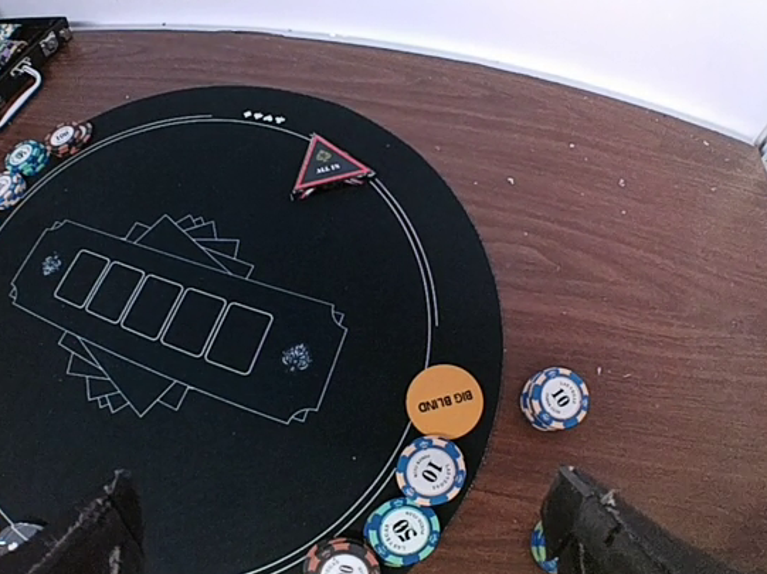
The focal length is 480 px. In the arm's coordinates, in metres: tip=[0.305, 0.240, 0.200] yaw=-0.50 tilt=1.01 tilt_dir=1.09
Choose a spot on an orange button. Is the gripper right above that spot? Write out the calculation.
Orange button: pixel (444, 397)
Spot straight below the gripper: (356, 527)
Gap right in the picture: about 0.056 m
Gap up in the picture: about 0.077 m
Picture right, in the arm's axes = (cos(yaw), sin(yaw)) = (cos(-0.50), sin(-0.50)) = (0.878, -0.479)
Picture up, in the arm's axes = (-sin(yaw), cos(yaw)) = (0.479, 0.878)
Move = gap right * picture right + gap up * picture up = 0.056 * (0.878, -0.479) + 0.077 * (0.479, 0.878) = (0.086, 0.041) m
Target = tip + move = (0.305, 0.240) + (0.086, 0.041) = (0.391, 0.281) m
Distance to move = sqrt(0.086^2 + 0.041^2) = 0.095 m
Lined up (within 0.02 m)? 0.095 >= 0.02, so no
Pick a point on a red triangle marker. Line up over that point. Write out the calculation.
Red triangle marker: pixel (328, 166)
Spot straight below the gripper: (356, 527)
Gap right in the picture: about -0.017 m
Gap up in the picture: about 0.261 m
Picture right, in the arm's axes = (cos(yaw), sin(yaw)) = (cos(-0.50), sin(-0.50)) = (0.878, -0.479)
Picture up, in the arm's axes = (-sin(yaw), cos(yaw)) = (0.479, 0.878)
Move = gap right * picture right + gap up * picture up = -0.017 * (0.878, -0.479) + 0.261 * (0.479, 0.878) = (0.110, 0.237) m
Target = tip + move = (0.305, 0.240) + (0.110, 0.237) = (0.415, 0.477) m
Distance to move = sqrt(0.110^2 + 0.237^2) = 0.261 m
Already lined up (within 0.02 m)? 0.261 >= 0.02, so no
